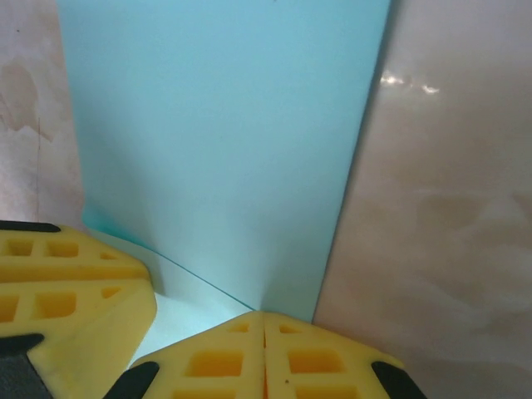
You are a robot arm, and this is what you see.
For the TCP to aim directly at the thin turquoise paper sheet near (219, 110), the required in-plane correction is 1 cm to the left and 6 cm up.
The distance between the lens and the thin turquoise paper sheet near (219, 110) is 8 cm.
